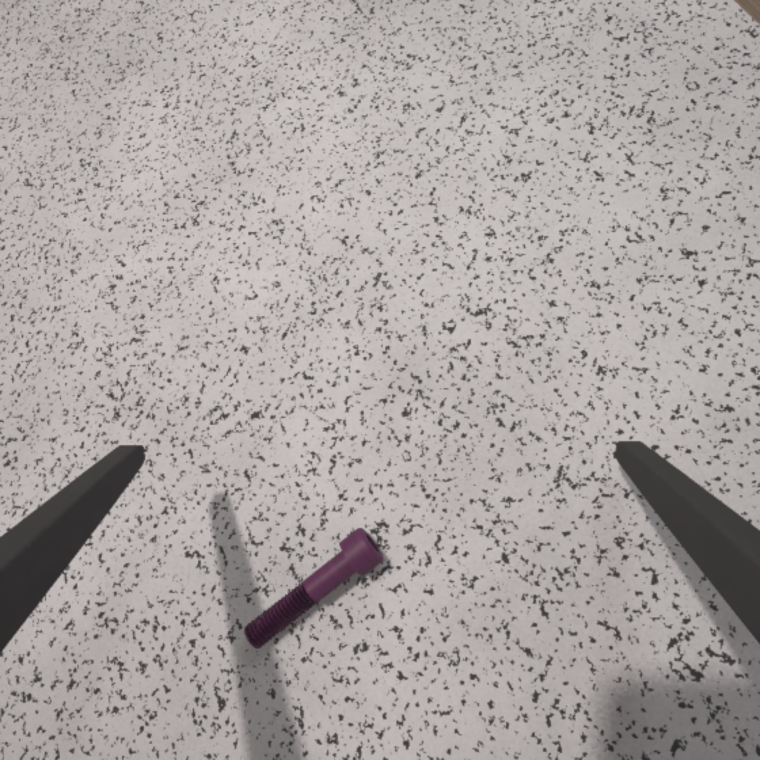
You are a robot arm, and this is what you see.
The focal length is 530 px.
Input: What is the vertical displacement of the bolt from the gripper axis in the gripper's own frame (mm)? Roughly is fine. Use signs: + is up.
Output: -30
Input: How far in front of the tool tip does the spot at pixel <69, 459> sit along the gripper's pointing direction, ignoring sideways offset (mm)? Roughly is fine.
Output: 32
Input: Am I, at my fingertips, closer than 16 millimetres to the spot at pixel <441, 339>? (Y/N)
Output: N
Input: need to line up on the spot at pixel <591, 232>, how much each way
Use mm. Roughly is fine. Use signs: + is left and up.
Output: -55, 42
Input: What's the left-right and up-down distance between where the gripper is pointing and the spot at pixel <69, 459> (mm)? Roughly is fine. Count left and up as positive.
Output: 87, -19
